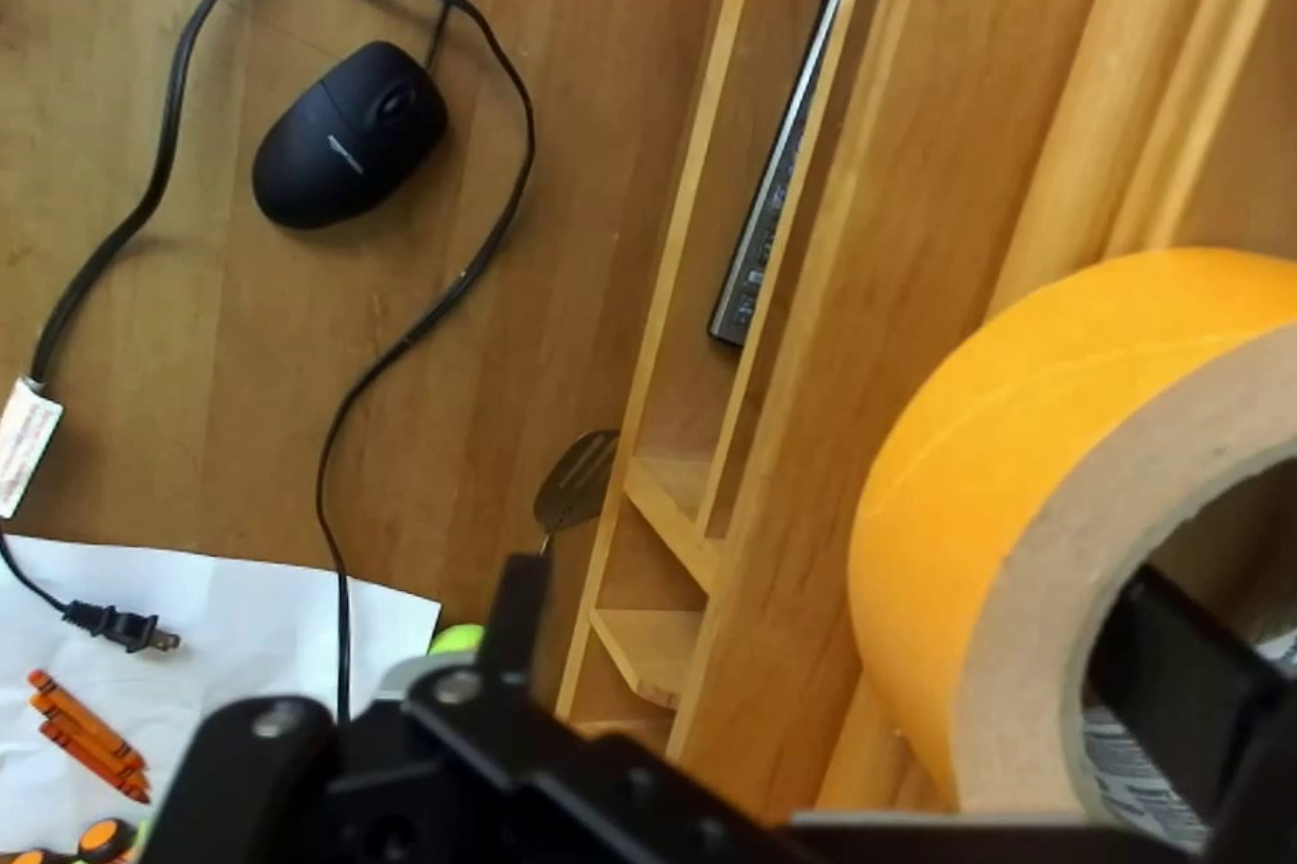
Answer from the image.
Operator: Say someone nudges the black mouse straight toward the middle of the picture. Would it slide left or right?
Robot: right
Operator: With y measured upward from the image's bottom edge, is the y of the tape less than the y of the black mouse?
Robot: yes
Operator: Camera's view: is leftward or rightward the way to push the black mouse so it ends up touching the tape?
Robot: rightward
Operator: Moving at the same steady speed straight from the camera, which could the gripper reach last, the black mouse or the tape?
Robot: the black mouse
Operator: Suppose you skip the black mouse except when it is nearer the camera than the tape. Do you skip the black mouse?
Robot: yes
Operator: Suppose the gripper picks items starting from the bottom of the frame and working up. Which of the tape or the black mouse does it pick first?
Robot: the tape
